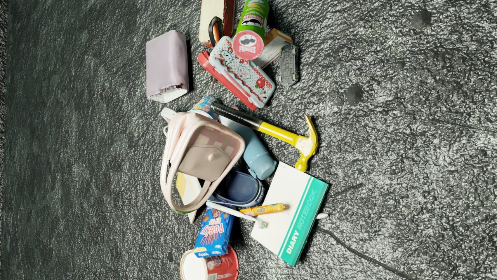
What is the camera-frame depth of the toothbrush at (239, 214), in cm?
92.3
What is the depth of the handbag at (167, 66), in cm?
115.8
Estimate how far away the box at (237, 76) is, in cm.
89.4
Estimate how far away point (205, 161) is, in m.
0.803
